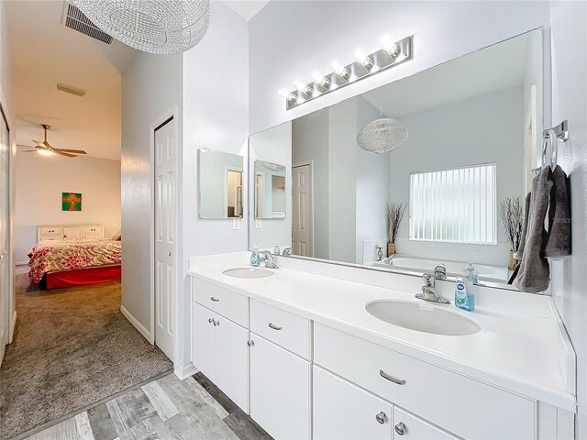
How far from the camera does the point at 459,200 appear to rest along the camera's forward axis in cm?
130

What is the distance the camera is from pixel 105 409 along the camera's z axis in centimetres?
163

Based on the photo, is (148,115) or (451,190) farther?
(148,115)

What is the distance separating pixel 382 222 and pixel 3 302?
312cm

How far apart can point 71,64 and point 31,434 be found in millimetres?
3609

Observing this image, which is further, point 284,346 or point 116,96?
point 116,96

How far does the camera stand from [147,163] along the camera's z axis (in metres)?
2.54

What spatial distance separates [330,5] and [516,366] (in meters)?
2.13

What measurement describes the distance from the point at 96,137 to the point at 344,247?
6565 millimetres

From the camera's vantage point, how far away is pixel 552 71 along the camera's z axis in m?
0.96

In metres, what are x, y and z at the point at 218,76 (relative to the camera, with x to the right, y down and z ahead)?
(-0.62, -1.19, 2.15)

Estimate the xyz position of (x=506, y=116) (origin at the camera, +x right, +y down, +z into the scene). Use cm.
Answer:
(95, -46, 116)

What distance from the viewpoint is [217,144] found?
6.98 feet

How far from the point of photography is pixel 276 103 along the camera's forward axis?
214 centimetres

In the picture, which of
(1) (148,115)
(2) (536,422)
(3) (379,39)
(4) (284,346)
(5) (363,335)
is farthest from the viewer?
(1) (148,115)

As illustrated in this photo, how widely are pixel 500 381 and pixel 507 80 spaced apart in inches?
48.0

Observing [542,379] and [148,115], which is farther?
[148,115]

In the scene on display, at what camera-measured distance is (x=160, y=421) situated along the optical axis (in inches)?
60.2

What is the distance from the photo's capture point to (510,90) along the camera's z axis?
1145mm

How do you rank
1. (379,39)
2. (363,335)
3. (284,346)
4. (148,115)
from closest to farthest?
(363,335) → (284,346) → (379,39) → (148,115)

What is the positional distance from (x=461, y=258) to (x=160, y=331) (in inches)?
95.8

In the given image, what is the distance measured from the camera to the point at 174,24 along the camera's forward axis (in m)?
1.19

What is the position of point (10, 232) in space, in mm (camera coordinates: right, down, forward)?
(-2913, 127, 2658)
